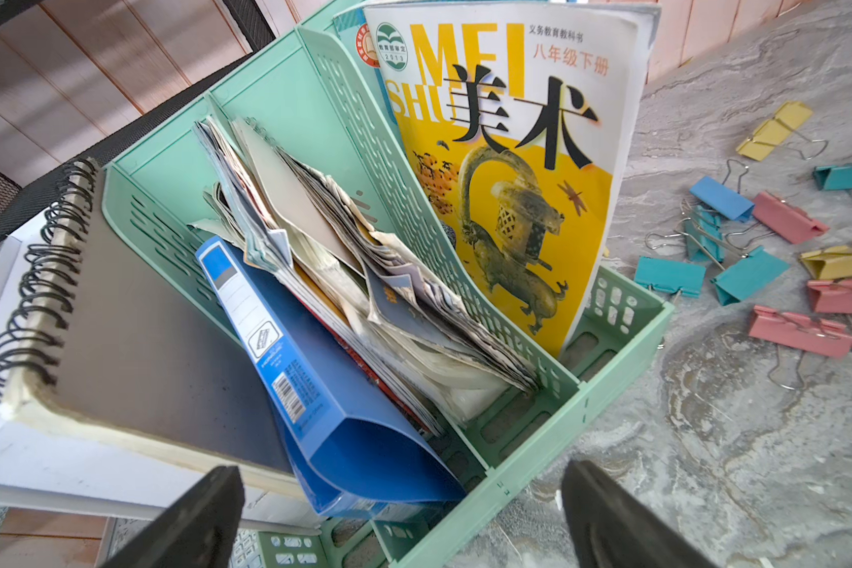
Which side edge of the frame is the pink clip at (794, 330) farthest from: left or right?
left
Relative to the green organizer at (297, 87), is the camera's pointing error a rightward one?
yes
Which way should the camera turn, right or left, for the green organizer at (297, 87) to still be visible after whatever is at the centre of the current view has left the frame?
left
